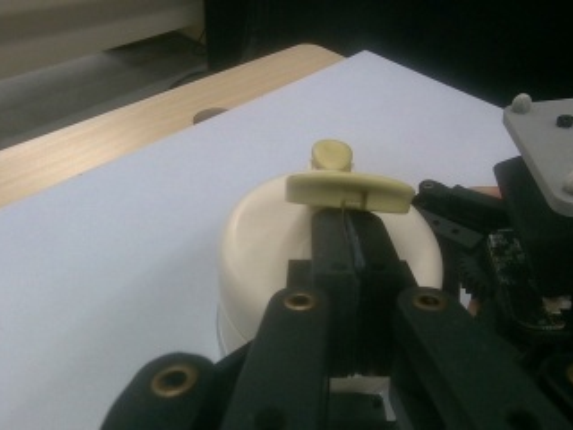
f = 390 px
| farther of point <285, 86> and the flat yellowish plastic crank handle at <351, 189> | point <285, 86> |
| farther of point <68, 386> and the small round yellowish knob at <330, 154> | point <68, 386> |
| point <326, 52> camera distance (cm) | 56.5 |
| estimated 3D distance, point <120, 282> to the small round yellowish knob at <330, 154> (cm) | 16.2 |
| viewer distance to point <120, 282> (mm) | 250 |
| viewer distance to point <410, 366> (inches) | 2.7 |
